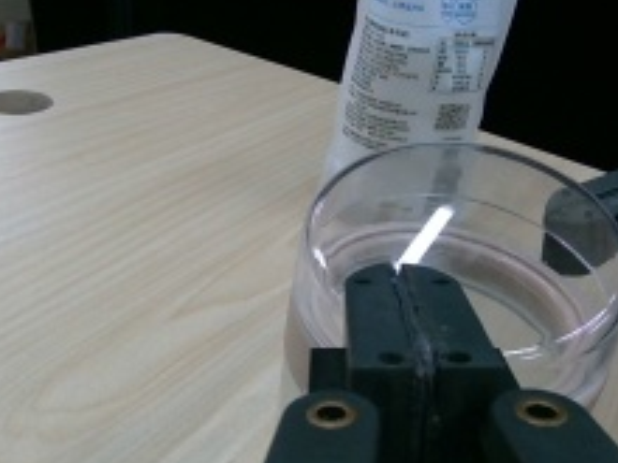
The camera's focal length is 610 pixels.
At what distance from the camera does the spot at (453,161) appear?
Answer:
Somewhere near 6.8 in.
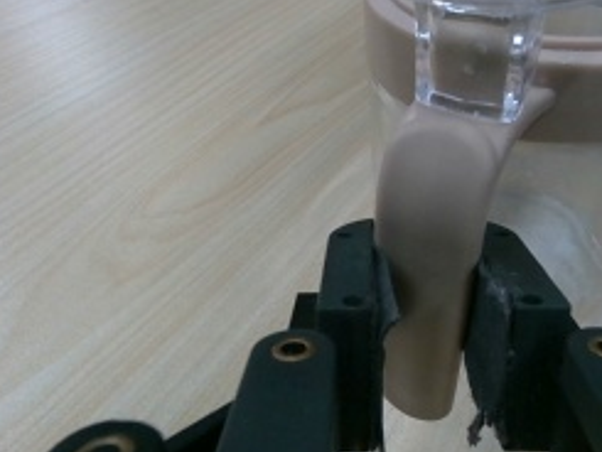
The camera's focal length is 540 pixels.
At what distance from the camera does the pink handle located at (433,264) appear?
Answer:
Somewhere near 2.8 in.
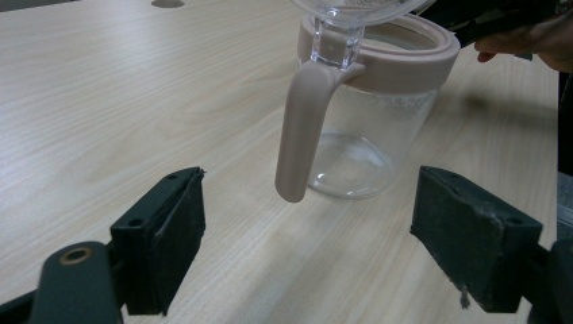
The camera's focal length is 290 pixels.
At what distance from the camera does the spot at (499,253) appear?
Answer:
Somewhere near 2.5 in.
